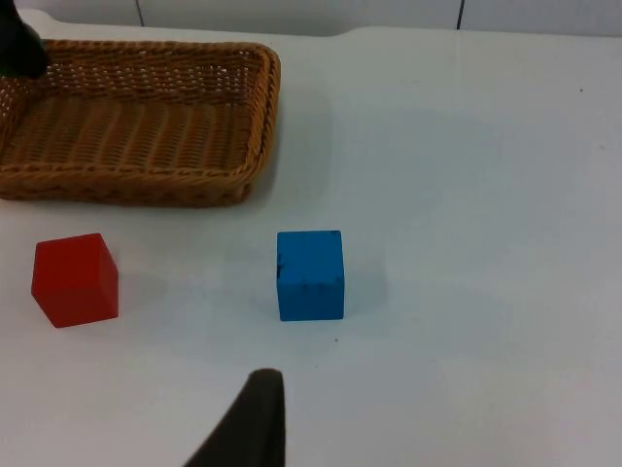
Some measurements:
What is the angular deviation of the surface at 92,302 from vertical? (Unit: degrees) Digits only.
6

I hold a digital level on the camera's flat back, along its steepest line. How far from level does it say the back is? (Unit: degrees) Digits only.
42

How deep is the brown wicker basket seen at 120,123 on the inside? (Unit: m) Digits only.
0.055

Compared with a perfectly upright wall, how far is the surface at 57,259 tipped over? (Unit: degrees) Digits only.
88

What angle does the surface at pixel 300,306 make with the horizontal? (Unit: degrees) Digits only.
87

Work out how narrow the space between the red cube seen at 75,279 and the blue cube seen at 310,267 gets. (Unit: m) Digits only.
0.125

